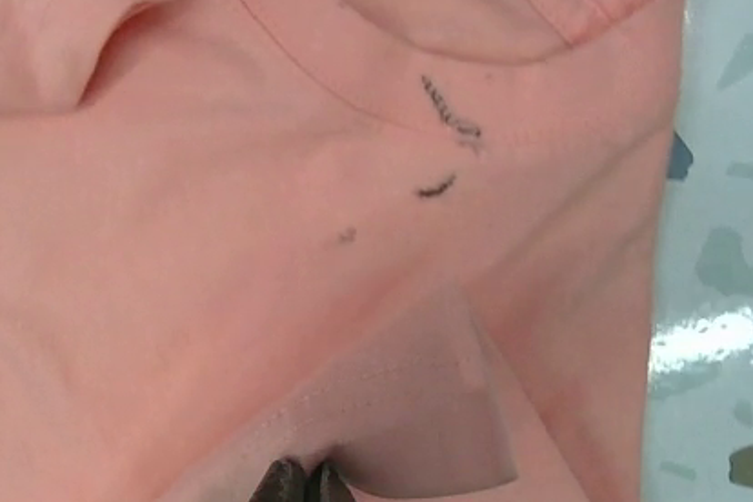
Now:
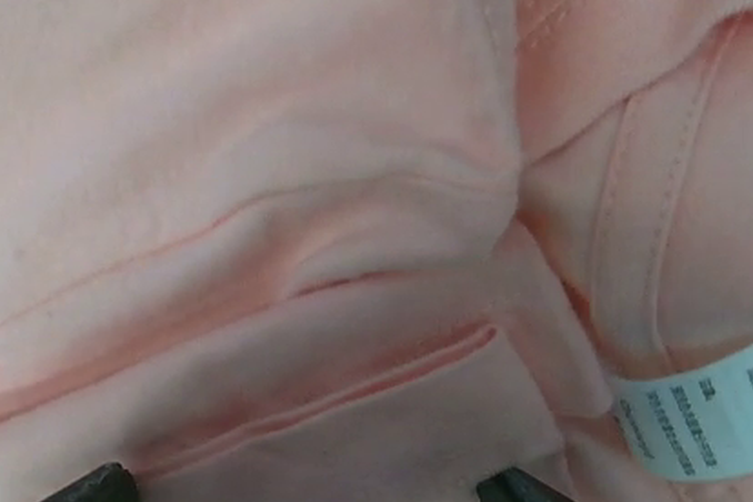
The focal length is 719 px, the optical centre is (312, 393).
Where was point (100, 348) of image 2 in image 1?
out of view
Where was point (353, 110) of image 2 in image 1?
out of view
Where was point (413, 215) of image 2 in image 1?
out of view
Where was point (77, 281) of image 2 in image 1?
out of view
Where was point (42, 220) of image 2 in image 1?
out of view
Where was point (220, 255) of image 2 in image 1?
out of view
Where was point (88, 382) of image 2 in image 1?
out of view
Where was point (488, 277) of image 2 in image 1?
out of view
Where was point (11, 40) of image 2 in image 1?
out of view
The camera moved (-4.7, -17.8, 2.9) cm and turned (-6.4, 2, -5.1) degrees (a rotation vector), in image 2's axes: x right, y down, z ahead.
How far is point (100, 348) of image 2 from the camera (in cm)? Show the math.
Match in image 1: out of view, so can't triangulate
Depth by eye ≈ 14.4 cm
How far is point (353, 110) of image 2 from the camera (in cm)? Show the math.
Match in image 1: out of view, so can't triangulate
Depth by eye ≈ 12.0 cm
